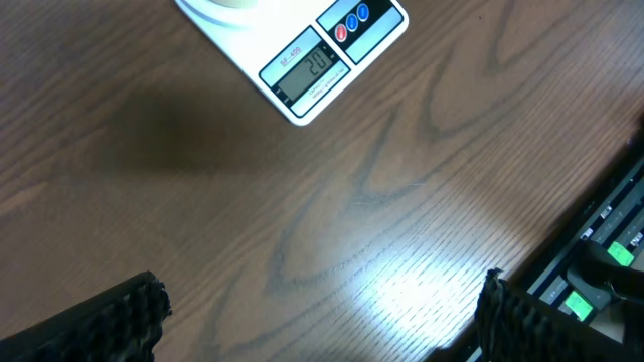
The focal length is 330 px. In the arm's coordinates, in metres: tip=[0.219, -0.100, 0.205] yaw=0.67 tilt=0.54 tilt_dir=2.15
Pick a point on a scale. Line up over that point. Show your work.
Scale: pixel (303, 44)
Going straight down, the gripper lands at: (310, 235)
Error right in the picture: about -0.009 m
Error up in the picture: about 0.173 m
Picture right, in the arm's axes = (cos(yaw), sin(yaw)) = (cos(0.67), sin(0.67)) = (0.784, 0.621)
Picture up, in the arm's axes = (-sin(yaw), cos(yaw)) = (-0.621, 0.784)
Move = error right * picture right + error up * picture up = -0.009 * (0.784, 0.621) + 0.173 * (-0.621, 0.784) = (-0.114, 0.130) m
New position = tip + move = (0.219, -0.100) + (-0.114, 0.130) = (0.105, 0.030) m
Length of the move = sqrt((-0.114)^2 + 0.130^2) = 0.173 m
Already lined up (within 0.02 m)? 0.173 >= 0.02, so no
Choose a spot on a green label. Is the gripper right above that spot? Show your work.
Green label: pixel (576, 302)
Going straight down, the gripper lands at: (310, 235)
Error right in the picture: about 0.253 m
Error up in the picture: about -0.062 m
Picture right, in the arm's axes = (cos(yaw), sin(yaw)) = (cos(0.67), sin(0.67)) = (0.784, 0.621)
Picture up, in the arm's axes = (-sin(yaw), cos(yaw)) = (-0.621, 0.784)
Move = error right * picture right + error up * picture up = 0.253 * (0.784, 0.621) + (-0.062) * (-0.621, 0.784) = (0.237, 0.109) m
New position = tip + move = (0.219, -0.100) + (0.237, 0.109) = (0.456, 0.009) m
Length of the move = sqrt(0.237^2 + 0.109^2) = 0.261 m
Lined up (within 0.02 m)? 0.261 >= 0.02, so no
